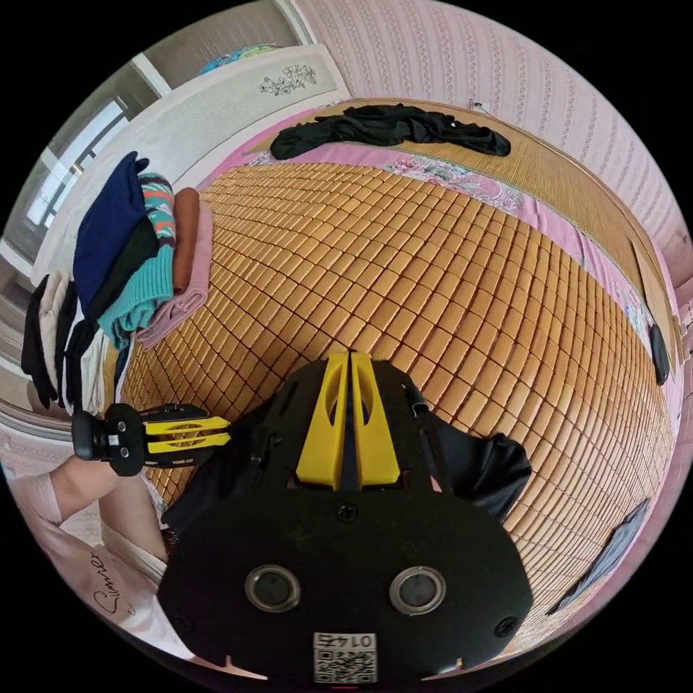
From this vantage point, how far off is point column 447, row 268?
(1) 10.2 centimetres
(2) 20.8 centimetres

2

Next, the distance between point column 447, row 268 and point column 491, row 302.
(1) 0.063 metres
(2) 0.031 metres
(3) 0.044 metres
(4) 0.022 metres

1

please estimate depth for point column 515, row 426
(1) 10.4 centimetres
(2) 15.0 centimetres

2

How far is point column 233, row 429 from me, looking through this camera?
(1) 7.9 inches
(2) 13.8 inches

1

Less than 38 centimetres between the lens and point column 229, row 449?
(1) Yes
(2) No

1

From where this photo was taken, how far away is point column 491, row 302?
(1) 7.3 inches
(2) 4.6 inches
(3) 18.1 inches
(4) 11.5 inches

1

